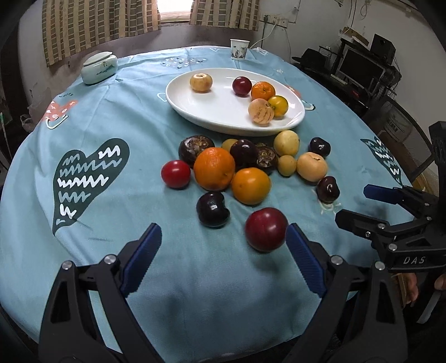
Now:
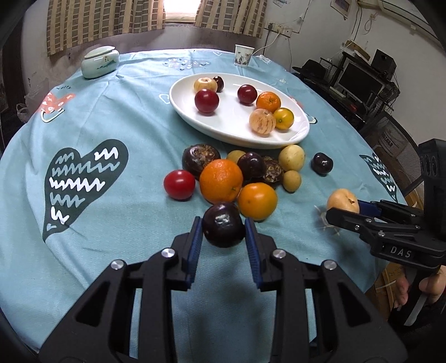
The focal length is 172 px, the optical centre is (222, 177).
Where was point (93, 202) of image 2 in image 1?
[98, 195]
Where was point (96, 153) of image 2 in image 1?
[100, 152]
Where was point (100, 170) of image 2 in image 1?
[104, 167]
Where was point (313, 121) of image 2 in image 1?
[310, 107]
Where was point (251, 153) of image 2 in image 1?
[242, 140]
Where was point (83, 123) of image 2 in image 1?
[86, 127]
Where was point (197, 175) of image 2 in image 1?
[191, 164]
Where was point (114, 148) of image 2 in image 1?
[116, 146]
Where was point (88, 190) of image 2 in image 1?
[93, 186]
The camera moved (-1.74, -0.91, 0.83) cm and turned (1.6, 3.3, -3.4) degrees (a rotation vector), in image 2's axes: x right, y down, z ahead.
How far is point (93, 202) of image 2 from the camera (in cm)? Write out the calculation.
Match in image 1: (98, 195)
Lens distortion: too large to triangulate
Estimated depth ≈ 14.7 cm
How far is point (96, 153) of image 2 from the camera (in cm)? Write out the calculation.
Match in image 1: (100, 152)
Lens distortion: too large to triangulate
Estimated depth ≈ 18.9 cm
